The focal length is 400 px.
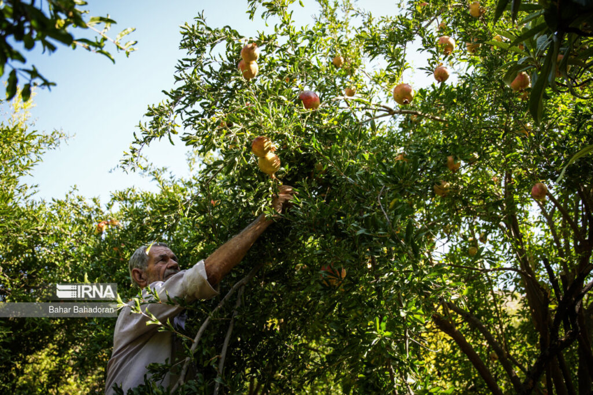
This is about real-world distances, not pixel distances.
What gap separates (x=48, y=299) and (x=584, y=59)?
199 inches

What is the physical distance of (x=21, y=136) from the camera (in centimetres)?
450

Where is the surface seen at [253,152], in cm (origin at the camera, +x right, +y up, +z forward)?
(-20, 21, 190)

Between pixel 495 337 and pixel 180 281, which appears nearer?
pixel 180 281

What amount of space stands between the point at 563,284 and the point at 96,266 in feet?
13.3

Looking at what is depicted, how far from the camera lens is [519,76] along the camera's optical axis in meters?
2.34

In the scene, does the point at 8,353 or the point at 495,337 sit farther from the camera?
the point at 8,353

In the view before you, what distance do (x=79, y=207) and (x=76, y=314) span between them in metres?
1.27

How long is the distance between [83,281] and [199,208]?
2759 mm

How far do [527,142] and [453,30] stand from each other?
125 centimetres

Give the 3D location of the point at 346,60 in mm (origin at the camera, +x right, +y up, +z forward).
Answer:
(456, 1248, 3668)

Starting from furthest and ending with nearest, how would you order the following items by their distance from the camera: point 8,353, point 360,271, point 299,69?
point 8,353, point 299,69, point 360,271

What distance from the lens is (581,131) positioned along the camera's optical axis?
7.95ft

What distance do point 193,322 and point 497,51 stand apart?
8.72 feet

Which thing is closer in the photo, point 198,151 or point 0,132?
point 198,151

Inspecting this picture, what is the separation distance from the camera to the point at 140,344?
87.4 inches

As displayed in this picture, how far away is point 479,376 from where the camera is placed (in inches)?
152

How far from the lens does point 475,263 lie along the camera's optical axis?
2.49 metres

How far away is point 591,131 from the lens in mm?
2385

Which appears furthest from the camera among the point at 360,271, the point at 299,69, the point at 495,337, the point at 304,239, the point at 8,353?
the point at 8,353

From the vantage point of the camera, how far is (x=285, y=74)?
2.47 m

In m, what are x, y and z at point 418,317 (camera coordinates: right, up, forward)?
(0.44, -0.43, 1.45)

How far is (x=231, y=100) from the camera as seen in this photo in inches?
85.9
